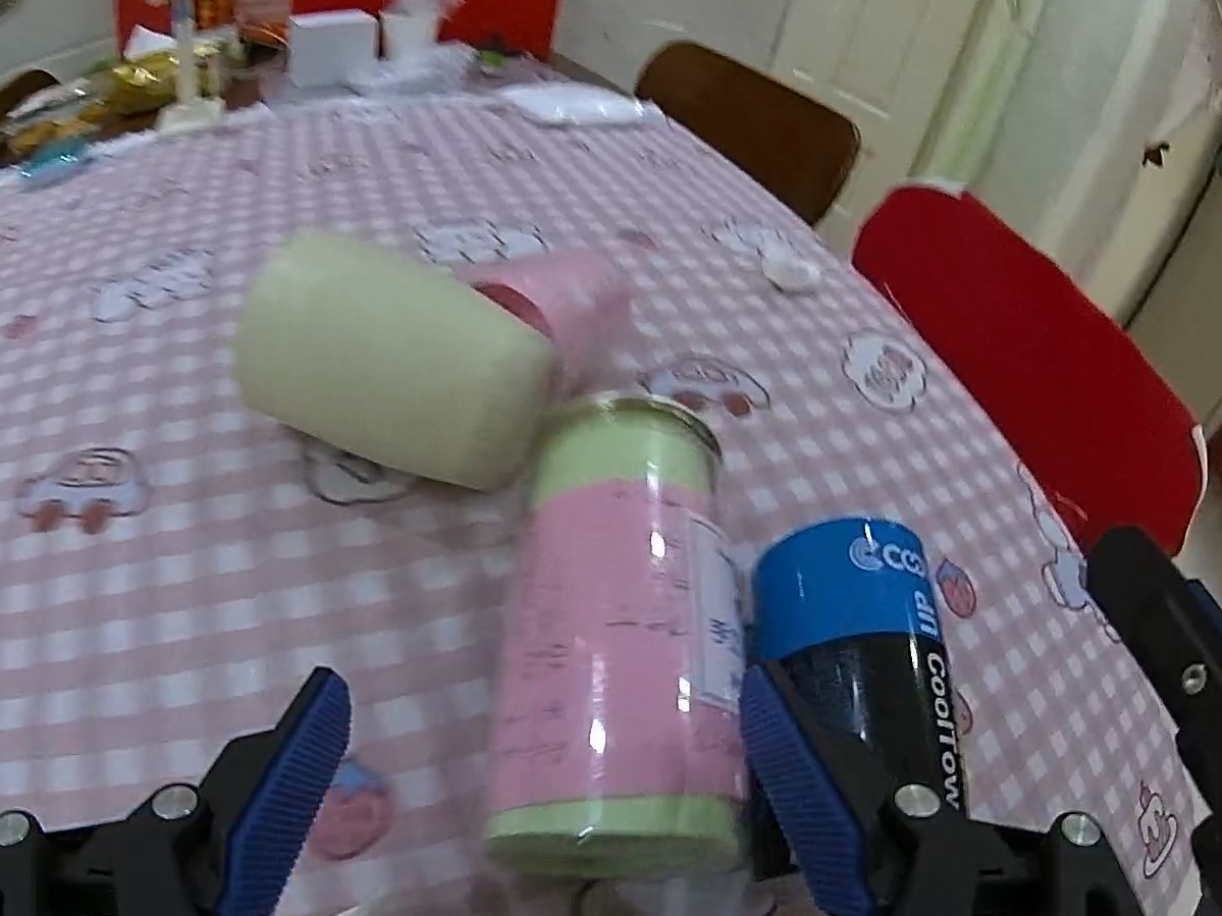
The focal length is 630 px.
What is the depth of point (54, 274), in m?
0.31
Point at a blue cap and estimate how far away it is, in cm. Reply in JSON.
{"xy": [839, 586], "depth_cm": 16.9}
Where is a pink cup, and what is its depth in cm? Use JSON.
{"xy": [563, 298], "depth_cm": 24.3}
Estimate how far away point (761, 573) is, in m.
0.20
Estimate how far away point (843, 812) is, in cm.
7.4
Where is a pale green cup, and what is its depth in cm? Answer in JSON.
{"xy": [389, 369], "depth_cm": 19.8}
